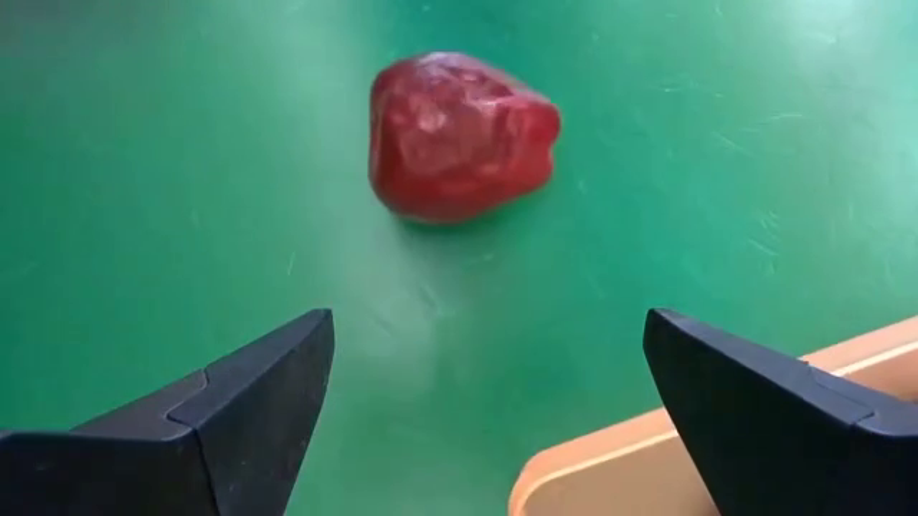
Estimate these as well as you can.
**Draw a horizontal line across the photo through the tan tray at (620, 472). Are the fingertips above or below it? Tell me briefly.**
The fingertips appear above the tan tray at (620, 472) in the photo.

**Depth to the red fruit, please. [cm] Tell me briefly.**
Depth: 18.5 cm.

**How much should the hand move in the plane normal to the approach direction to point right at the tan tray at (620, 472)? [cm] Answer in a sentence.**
In the tool frame, pointing the fingers straight at the tan tray at (620, 472) calls for a shift of 6.4 cm right and 11.4 cm down.

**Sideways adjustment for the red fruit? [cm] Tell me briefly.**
0.9 cm left to line up with the red fruit.

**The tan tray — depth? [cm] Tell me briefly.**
Around 21.7 cm.

